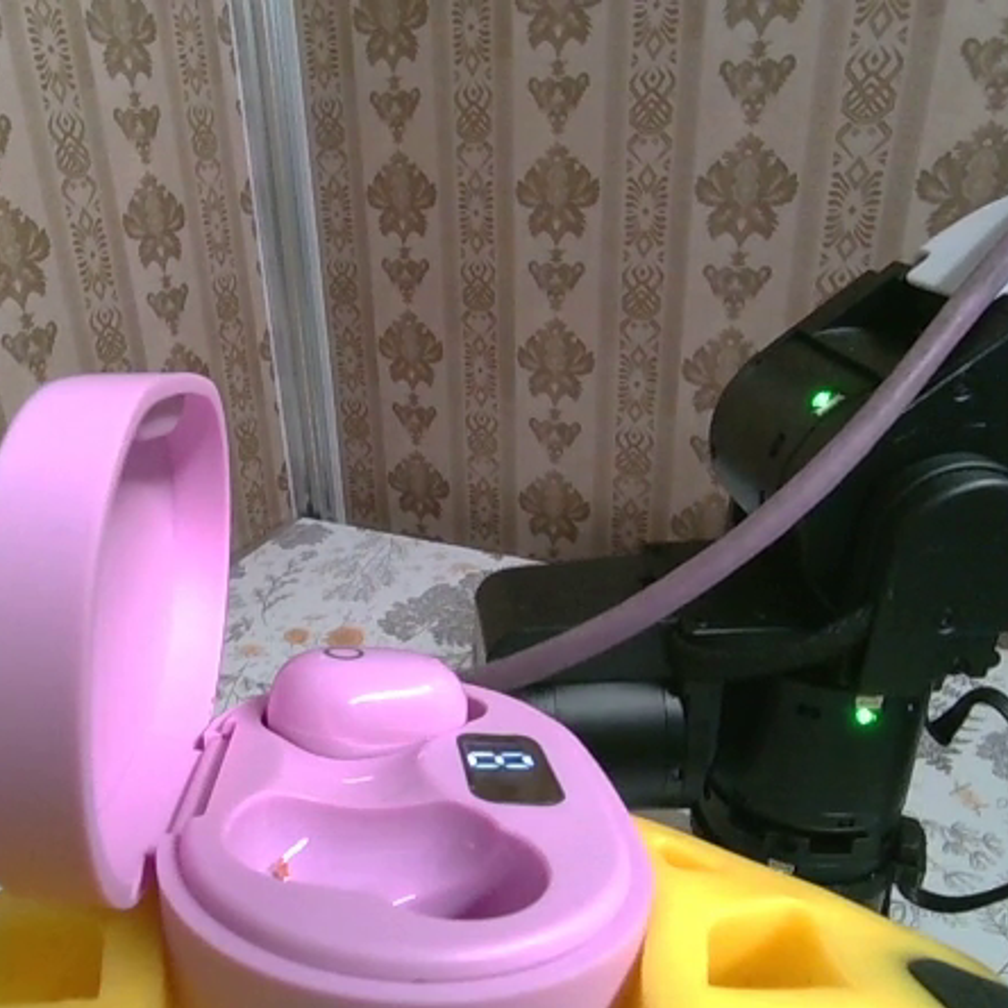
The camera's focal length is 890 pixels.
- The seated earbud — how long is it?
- I'd say 2.0 centimetres.
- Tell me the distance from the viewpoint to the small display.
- It's 8.0 centimetres away.
